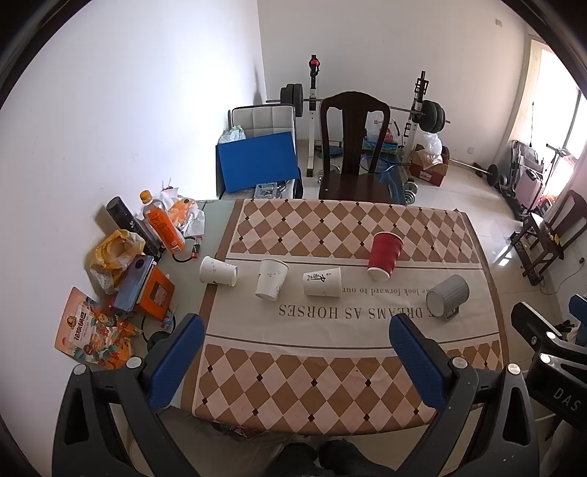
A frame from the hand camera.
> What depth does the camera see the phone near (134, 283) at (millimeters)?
447
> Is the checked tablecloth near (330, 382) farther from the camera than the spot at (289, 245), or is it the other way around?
spot at (289, 245)
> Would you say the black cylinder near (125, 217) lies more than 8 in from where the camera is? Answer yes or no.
Yes
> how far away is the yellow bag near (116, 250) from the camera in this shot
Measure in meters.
0.462
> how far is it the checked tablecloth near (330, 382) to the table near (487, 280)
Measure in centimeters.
60.5
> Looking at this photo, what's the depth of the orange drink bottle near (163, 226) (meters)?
0.557
